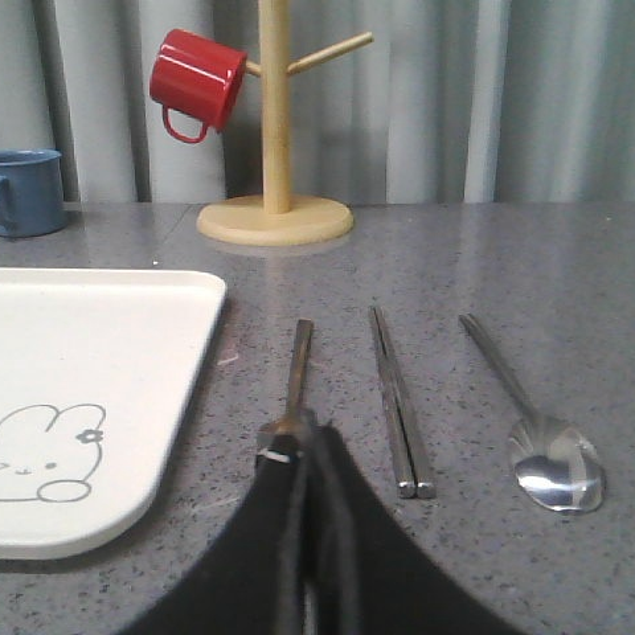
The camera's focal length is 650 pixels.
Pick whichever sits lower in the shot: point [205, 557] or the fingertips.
In the shot, point [205, 557] appears lower than the fingertips.
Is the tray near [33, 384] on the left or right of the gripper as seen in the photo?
I'm going with left.
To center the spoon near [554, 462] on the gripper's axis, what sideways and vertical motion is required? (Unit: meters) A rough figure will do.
Move the gripper 0.10 meters right and 0.09 meters down.
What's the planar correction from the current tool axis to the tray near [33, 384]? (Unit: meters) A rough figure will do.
In the end effector's frame, pointing the fingers straight at the tray near [33, 384] calls for a shift of 0.14 meters left and 0.09 meters down.
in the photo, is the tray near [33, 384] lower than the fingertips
No.
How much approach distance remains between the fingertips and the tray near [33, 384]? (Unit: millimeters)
201 millimeters or so.
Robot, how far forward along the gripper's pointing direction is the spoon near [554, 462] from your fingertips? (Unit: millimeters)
About 135 millimeters.
